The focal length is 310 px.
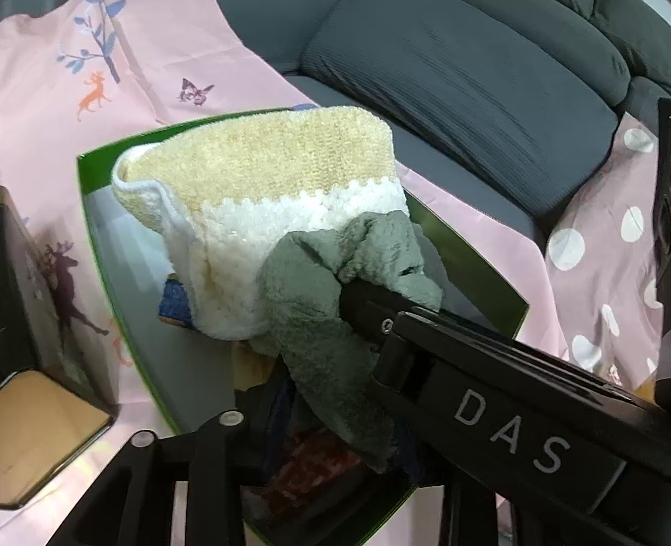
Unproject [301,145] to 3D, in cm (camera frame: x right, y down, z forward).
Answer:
(-1.6, -5.9, 13.4)

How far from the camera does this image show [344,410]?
3.58 inches

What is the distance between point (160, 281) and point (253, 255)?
112 mm

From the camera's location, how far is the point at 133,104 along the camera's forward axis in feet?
0.964

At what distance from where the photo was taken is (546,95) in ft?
1.289

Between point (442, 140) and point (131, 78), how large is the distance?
0.513m

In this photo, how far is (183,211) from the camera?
0.114m

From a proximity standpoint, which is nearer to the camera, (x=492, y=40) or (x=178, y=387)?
(x=178, y=387)

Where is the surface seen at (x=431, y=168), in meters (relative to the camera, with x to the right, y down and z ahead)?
(0.154, -0.169, 0.458)

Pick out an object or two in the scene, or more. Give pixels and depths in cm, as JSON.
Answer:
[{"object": "sofa", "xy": [470, 71], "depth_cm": 43.0}]

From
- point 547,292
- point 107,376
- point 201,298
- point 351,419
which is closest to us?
point 351,419

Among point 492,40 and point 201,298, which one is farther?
point 492,40

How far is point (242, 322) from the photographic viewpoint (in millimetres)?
118

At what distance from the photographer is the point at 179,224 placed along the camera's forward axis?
0.368 feet

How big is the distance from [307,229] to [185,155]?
6.9cm

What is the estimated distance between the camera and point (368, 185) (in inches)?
5.47

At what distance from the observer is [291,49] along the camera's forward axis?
55.9 cm

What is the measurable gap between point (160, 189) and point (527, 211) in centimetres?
56.0
